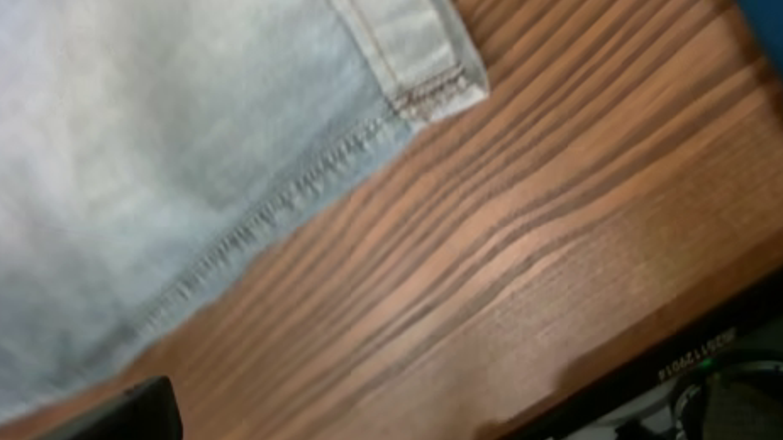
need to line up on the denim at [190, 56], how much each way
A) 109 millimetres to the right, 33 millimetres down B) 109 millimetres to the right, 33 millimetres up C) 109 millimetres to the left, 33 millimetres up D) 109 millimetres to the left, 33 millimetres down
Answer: C) 109 millimetres to the left, 33 millimetres up
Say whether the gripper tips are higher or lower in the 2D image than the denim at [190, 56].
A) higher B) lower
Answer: B) lower
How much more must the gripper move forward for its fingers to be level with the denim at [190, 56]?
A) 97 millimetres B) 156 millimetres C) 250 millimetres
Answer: B) 156 millimetres
